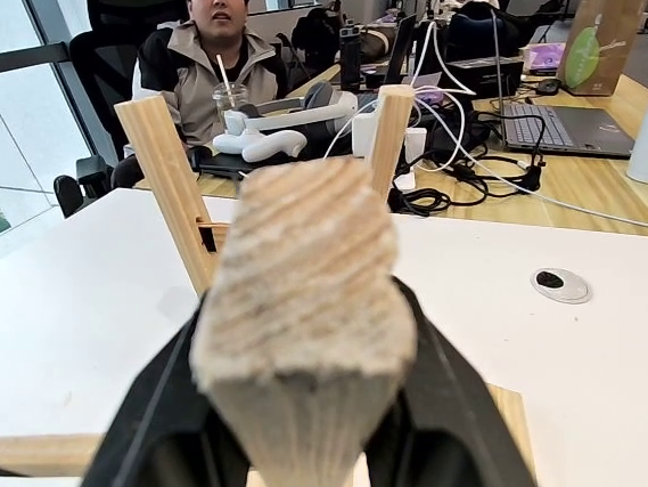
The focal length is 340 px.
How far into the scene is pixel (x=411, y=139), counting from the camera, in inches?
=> 24
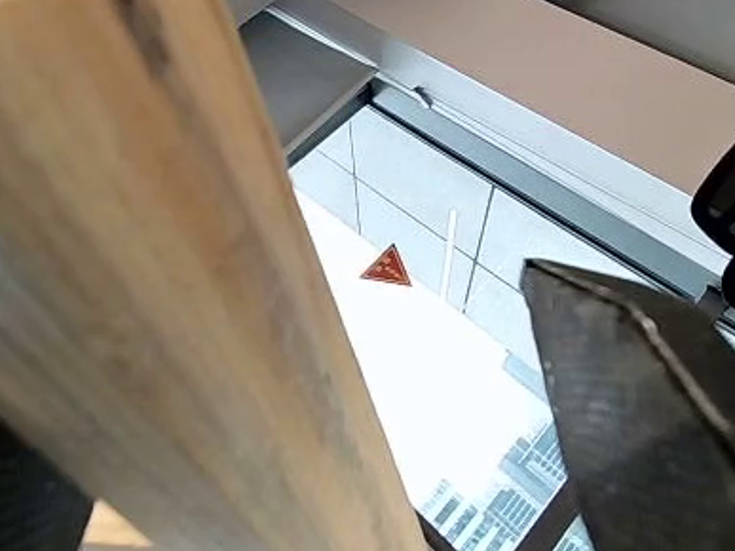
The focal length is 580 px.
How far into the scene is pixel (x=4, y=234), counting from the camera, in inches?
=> 2
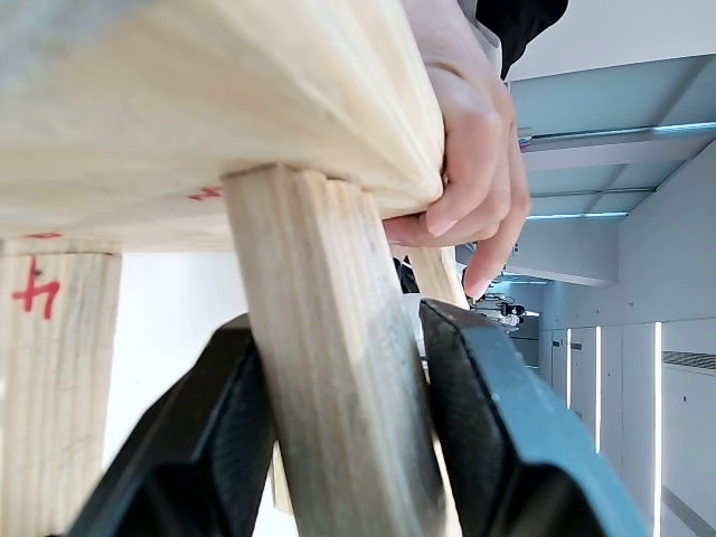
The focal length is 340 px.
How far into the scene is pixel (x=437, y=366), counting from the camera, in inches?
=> 3
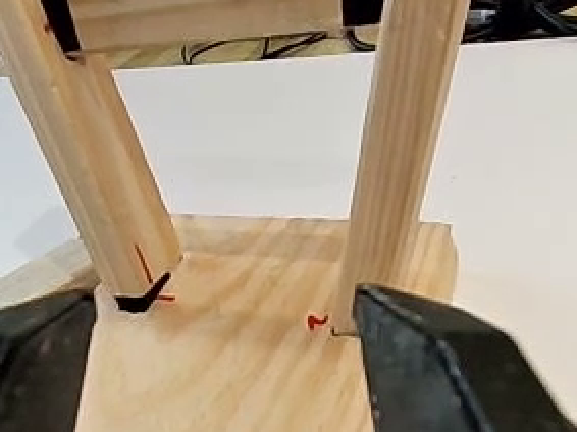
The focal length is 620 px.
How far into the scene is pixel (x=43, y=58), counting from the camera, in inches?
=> 8
